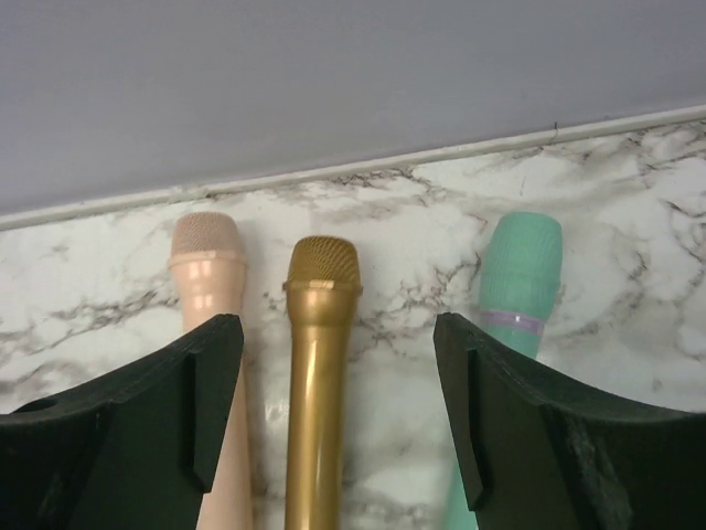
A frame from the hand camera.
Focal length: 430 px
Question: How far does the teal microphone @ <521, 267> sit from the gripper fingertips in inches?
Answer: 5.6 in

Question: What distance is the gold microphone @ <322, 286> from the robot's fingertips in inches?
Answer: 4.1 in

